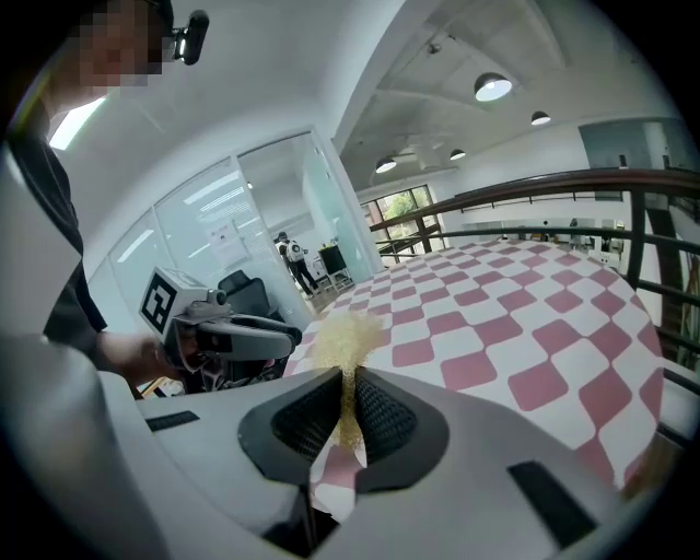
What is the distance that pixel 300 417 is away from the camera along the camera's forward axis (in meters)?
0.062

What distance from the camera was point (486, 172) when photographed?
12.626 ft

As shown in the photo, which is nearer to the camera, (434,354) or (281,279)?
(434,354)

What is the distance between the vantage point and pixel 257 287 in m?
1.424

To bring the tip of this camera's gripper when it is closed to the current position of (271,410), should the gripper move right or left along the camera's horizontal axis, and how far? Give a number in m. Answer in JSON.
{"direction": "left", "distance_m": 0.024}

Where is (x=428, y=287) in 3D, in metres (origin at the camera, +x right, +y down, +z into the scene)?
(0.264, 0.018, 0.520)

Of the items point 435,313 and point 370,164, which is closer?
point 435,313

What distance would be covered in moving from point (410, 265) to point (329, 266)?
2279 mm

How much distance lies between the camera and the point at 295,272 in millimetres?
3503

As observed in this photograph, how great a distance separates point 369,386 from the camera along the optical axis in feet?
0.282

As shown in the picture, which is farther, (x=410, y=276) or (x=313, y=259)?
(x=313, y=259)

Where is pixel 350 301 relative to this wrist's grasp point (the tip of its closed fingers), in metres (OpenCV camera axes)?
(0.011, 0.031, 0.586)

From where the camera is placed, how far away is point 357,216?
5.934ft

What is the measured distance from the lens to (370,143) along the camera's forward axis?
3559 mm

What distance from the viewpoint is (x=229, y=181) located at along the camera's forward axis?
1327 millimetres

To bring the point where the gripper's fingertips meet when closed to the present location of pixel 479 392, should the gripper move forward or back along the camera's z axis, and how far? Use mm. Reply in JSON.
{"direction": "forward", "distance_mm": 68}

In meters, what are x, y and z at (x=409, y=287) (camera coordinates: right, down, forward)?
(0.219, 0.020, 0.577)

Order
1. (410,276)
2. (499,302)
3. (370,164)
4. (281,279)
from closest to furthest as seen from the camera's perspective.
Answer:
1. (499,302)
2. (410,276)
3. (281,279)
4. (370,164)

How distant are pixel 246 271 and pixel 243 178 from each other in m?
0.987

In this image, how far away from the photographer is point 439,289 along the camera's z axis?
0.479 metres

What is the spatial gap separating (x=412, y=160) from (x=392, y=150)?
68.2 cm

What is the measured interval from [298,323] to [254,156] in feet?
6.499

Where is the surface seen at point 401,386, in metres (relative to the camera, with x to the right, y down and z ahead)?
(0.028, 0.055, 0.076)

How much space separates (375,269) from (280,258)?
1100 millimetres

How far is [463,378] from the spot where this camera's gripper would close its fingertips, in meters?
0.236

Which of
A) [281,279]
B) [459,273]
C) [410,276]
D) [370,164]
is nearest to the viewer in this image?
[459,273]

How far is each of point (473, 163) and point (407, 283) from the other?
6.604 metres
